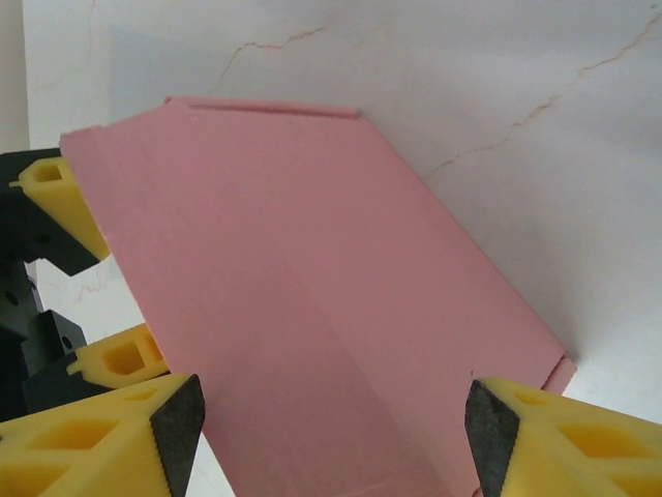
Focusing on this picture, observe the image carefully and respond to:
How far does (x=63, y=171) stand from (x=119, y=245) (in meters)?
0.083

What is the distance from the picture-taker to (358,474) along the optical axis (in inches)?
3.84

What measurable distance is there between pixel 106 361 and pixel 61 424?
0.061 metres

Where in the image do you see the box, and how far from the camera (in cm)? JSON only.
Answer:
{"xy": [310, 311], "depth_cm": 11.6}

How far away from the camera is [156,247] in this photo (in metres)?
0.115

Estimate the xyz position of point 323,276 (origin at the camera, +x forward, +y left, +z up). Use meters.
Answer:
(0.126, 0.002, -0.009)

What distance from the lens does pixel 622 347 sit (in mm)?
153

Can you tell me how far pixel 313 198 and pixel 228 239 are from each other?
39 millimetres

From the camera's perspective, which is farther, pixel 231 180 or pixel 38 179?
pixel 38 179

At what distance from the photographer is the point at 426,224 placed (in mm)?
174

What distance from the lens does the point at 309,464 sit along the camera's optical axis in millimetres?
96

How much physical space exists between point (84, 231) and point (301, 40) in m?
0.152

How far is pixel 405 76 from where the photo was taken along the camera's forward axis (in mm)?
192

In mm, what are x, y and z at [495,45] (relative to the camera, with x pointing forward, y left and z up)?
(166, -69, 84)

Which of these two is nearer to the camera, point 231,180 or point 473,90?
point 231,180

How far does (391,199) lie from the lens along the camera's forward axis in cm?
17.2

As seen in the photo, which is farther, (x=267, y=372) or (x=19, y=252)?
(x=19, y=252)

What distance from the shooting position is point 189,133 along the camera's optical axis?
0.136 m
